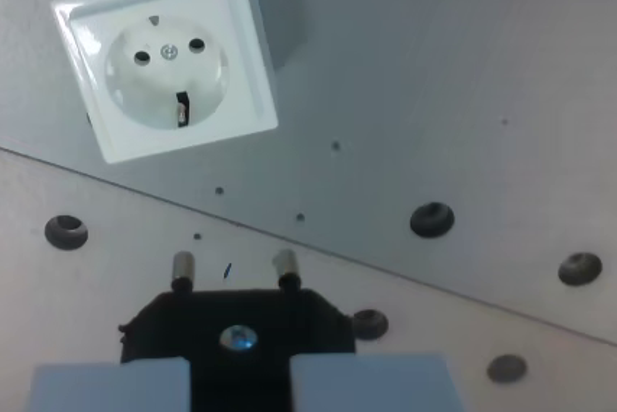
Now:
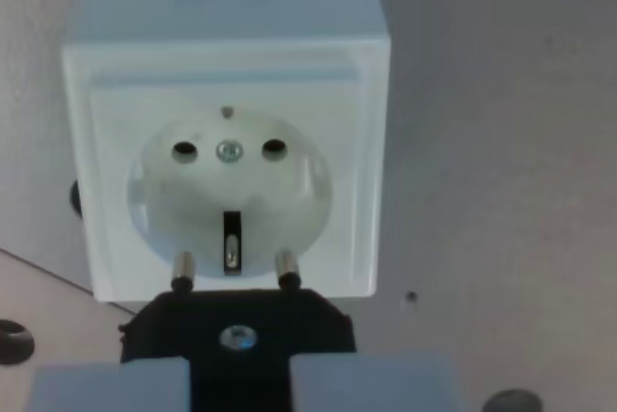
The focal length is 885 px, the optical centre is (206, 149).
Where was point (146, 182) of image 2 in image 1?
[119, 78]
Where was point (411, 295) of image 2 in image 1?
[335, 145]
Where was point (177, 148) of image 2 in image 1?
[137, 56]
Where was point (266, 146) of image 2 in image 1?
[191, 44]
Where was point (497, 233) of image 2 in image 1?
[380, 87]
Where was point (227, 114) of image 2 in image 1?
[155, 22]
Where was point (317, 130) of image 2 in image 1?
[208, 21]
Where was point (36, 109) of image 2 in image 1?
[53, 59]
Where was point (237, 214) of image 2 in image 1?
[185, 94]
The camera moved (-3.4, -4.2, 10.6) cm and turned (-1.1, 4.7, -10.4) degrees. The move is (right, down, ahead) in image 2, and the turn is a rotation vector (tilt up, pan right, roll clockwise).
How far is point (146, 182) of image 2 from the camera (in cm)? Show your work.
Match in image 1: (119, 78)
Lens distortion: small
Corrected for the turn = (119, 78) rotated by (1.1, -4.7, 10.4) degrees = (61, 39)
Disparity in y = 39 - 182 = -143 px
Pixels from centre = 39 - 149 = -110 px
Depth = (focal length × move down - pixels from centre × move ahead) / disparity = (885 × (-4.2) - (-110) × 10.6) / (-143) = (-3717 - (-1166)) / (-143) = -2551 / (-143) = 17.8 cm
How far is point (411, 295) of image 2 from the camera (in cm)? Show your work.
Match in image 1: (335, 145)
Lens distortion: small
Corrected for the turn = (335, 145) rotated by (1.1, -4.7, 10.4) degrees = (262, 145)
Disparity in y = 145 - 295 = -150 px
Pixels from centre = 145 - 149 = -4 px
Depth = (focal length × move down - pixels from centre × move ahead) / disparity = (885 × (-4.2) - (-4) × 10.6) / (-150) = (-3717 - (-42.4)) / (-150) = -3674.6 / (-150) = 24.5 cm
